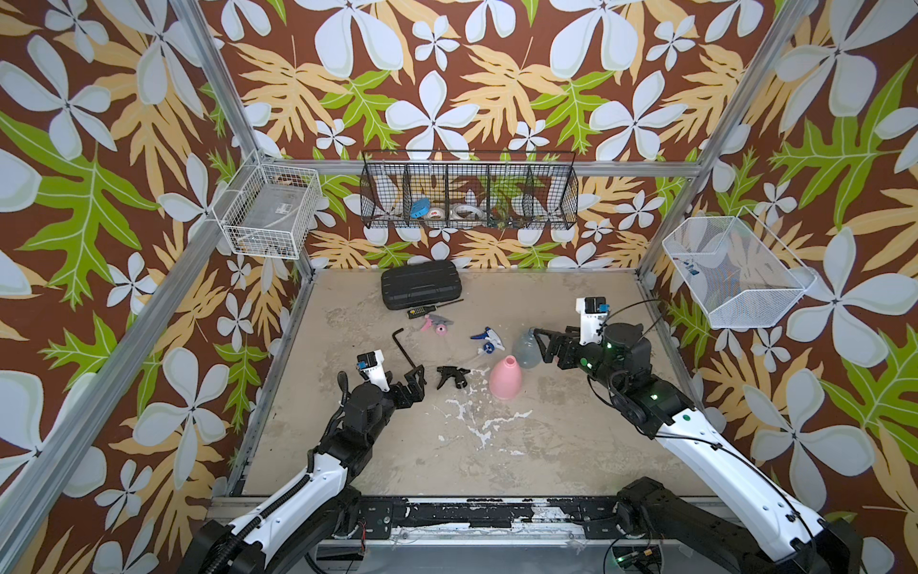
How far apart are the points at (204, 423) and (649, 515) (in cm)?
90.2
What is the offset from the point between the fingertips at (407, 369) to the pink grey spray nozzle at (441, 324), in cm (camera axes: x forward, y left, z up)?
22.5, -7.1, 9.9
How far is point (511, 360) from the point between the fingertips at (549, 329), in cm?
14.1
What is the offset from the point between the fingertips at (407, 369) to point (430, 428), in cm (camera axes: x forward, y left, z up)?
6.0, -5.1, -16.3
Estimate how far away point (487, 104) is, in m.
0.839
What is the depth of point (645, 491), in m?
0.662
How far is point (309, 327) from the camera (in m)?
1.093
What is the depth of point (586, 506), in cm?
77.3
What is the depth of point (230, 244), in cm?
79.5
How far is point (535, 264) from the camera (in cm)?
126.7
